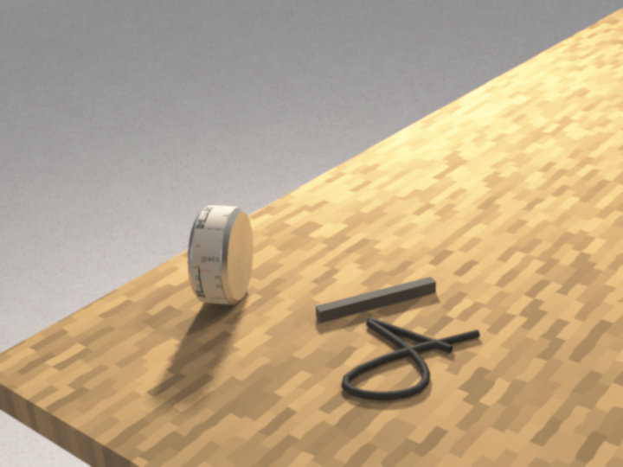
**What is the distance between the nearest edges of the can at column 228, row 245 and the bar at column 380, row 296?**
3 in

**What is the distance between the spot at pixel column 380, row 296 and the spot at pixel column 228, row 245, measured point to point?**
5 in

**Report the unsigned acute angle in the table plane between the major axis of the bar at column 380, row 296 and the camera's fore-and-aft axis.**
70°

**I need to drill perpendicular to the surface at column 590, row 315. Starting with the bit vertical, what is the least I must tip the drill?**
0°

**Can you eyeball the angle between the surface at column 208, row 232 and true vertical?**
55°

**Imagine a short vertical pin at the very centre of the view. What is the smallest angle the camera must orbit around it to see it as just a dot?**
63°

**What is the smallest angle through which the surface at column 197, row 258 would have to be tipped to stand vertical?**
24°

